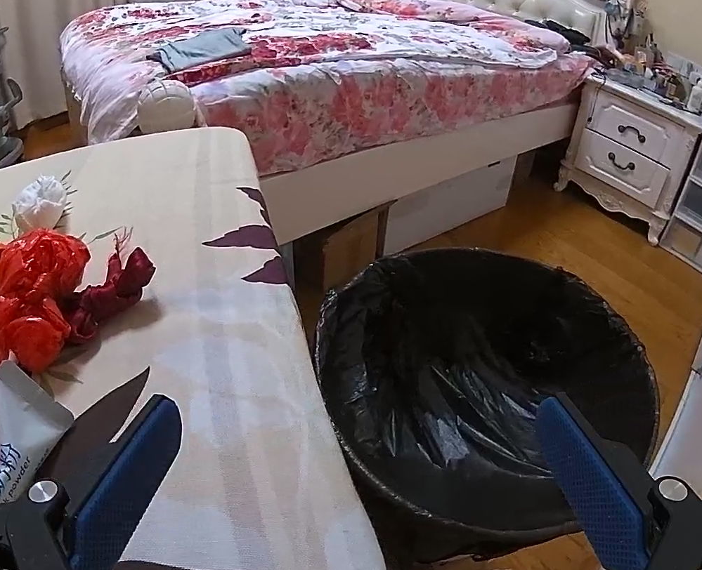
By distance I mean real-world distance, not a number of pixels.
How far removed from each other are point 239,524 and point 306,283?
3.376ft

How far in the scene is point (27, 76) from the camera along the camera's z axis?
1.938 metres

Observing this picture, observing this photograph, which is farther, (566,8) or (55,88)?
(55,88)

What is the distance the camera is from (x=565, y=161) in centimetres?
167.1

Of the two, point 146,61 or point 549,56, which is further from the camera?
point 549,56

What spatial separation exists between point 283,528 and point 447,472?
0.229m

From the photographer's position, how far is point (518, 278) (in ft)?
1.301

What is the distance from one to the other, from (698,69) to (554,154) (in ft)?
2.869

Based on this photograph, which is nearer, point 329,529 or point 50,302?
point 329,529

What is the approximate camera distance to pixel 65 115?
2252 mm

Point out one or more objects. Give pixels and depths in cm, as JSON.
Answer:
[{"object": "black-lined bin", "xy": [489, 380], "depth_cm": 41.3}]

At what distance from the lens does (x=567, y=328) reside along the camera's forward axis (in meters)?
0.378

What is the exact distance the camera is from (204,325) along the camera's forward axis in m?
0.222

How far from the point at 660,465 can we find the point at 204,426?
102.1 centimetres

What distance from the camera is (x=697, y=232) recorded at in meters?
1.339

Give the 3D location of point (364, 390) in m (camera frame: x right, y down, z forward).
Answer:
(0.010, 0.083, 0.333)

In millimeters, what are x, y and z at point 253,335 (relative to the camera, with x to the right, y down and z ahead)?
(-51, 26, 221)

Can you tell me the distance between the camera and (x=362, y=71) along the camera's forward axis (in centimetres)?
81.1
